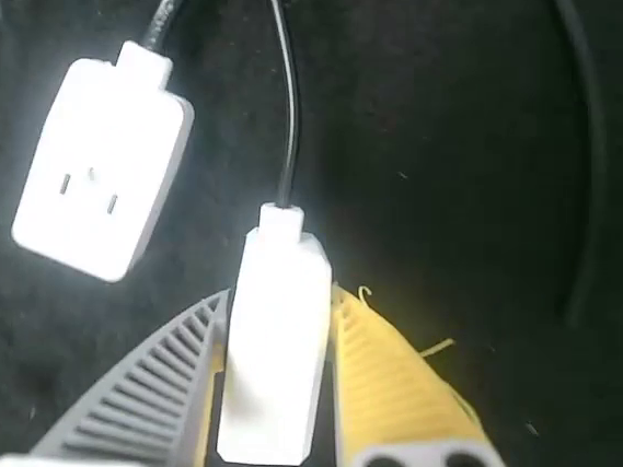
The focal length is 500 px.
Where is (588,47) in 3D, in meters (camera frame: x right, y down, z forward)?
(0.068, -0.046, 0.126)

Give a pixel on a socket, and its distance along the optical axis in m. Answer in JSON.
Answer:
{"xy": [102, 188], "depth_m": 0.119}

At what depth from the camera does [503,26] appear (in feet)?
0.407

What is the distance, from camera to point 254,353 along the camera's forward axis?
0.116 meters

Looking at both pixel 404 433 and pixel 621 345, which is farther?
pixel 621 345

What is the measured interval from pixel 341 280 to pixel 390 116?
4.8 cm

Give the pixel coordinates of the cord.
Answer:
[291, 111]

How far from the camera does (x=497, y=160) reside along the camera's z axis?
13.4 cm

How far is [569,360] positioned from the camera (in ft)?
0.500

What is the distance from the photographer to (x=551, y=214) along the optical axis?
13.9 centimetres

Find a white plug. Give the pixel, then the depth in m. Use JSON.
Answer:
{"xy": [274, 362], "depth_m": 0.117}

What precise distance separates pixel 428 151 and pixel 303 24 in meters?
0.046

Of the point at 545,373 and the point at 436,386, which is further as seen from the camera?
the point at 545,373

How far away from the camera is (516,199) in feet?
0.451

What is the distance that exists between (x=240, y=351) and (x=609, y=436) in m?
0.125

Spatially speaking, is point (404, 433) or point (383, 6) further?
point (383, 6)

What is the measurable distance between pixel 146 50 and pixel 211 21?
1.9cm

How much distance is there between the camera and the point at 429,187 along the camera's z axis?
13.6 cm

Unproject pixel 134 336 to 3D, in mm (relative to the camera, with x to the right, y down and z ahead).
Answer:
(-55, 32, 152)

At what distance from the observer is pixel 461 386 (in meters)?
0.156
